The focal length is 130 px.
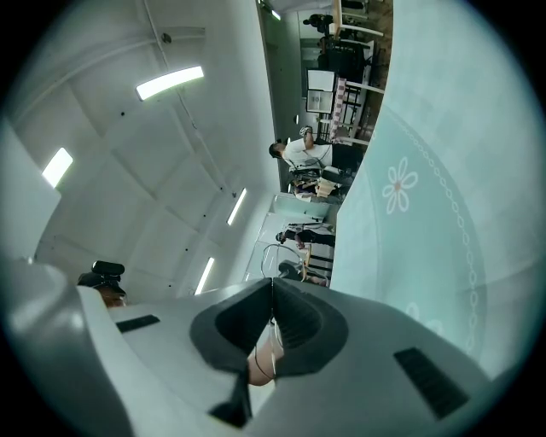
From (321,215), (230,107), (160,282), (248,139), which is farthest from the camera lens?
(321,215)

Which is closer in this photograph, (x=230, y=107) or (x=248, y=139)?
(x=230, y=107)

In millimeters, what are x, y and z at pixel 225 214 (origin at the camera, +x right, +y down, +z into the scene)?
(-1582, -62, 4234)

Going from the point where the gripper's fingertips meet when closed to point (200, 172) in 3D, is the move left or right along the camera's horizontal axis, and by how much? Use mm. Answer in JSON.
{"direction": "left", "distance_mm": 1908}

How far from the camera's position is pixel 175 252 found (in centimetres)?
269.6

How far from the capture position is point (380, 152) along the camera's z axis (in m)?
0.364

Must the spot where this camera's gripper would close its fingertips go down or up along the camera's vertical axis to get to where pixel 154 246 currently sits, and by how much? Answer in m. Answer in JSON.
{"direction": "down", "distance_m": 0.604}

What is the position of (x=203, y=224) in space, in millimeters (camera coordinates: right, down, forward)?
(-2007, 246, 3502)

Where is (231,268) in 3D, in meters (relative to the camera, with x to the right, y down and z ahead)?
(-1.256, 1.610, 3.736)

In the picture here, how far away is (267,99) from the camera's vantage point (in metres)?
2.410

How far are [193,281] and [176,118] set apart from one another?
13.618ft

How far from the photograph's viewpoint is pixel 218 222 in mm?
4003

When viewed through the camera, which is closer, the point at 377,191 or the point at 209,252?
the point at 377,191

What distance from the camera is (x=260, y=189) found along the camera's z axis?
523.1cm

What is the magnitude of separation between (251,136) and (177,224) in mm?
3108

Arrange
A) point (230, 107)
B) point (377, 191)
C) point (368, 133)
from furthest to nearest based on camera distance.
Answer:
point (230, 107), point (368, 133), point (377, 191)

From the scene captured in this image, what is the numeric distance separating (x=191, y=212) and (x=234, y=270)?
6.853 feet

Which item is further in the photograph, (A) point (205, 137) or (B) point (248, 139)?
(B) point (248, 139)

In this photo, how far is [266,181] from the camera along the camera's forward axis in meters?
4.821

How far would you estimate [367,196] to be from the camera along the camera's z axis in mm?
456

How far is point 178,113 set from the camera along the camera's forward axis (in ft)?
6.247

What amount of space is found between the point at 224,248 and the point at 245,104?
13.842 feet

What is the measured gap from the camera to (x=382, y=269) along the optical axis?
269mm

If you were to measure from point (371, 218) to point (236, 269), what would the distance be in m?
3.971

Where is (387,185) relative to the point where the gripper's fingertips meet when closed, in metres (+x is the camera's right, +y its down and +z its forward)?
(0.361, -0.148, 0.205)

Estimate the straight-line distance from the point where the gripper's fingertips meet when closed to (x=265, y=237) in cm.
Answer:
411.7

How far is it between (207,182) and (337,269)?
3.756 m
